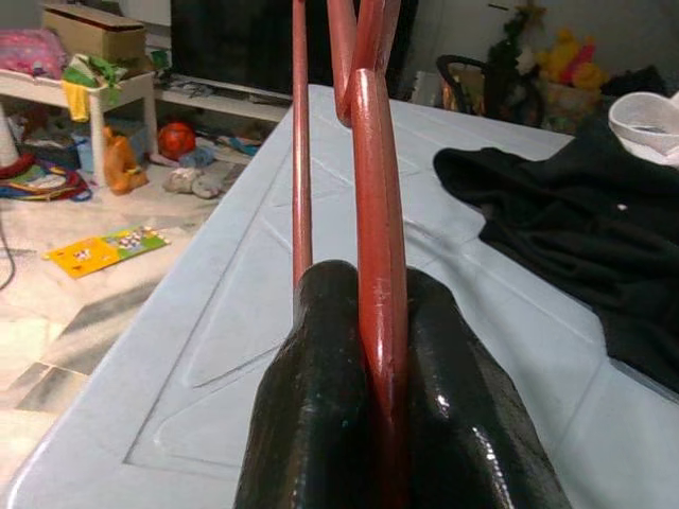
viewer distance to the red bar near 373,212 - 72mm.
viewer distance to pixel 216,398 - 163mm.
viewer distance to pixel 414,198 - 378mm.
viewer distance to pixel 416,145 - 535mm.
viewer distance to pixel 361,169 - 78mm.
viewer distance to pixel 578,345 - 235mm.
